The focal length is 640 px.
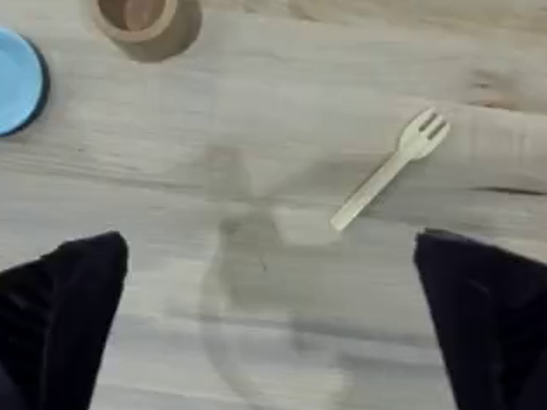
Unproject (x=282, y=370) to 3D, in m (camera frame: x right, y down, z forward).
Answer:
(0.006, 0.121, 0.464)

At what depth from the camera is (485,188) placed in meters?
0.464

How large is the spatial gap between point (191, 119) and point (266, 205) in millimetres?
83

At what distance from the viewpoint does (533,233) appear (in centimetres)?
46.5

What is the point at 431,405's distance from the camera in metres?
0.466

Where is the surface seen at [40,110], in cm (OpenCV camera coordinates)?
(-16.8, -6.9, 45.8)

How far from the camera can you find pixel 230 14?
460 millimetres

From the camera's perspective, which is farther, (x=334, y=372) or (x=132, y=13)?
(x=334, y=372)

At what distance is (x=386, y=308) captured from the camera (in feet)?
1.523

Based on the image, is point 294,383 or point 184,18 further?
point 294,383

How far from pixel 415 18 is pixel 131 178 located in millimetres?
237

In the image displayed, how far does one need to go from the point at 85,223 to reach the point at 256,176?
12.8 cm

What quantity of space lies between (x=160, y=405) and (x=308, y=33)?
291 mm

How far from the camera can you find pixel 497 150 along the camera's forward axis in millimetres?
463

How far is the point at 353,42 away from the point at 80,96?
0.661 feet

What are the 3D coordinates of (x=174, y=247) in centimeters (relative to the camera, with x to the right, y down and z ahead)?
(-7.2, 3.1, 46.2)

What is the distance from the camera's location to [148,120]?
18.11 inches

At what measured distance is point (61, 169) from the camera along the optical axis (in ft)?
1.508

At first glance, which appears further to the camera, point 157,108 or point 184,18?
point 157,108

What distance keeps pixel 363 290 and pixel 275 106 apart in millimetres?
149

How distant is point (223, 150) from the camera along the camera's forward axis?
461 mm
